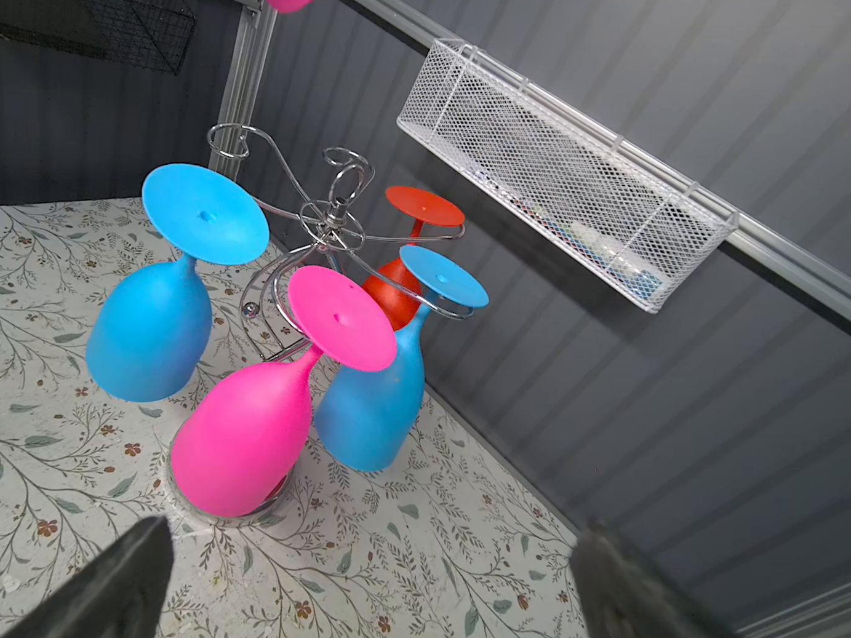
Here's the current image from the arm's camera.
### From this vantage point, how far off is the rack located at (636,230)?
That's 45.8 centimetres.

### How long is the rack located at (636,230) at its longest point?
I'd put the rack located at (636,230) at 38.0 centimetres.

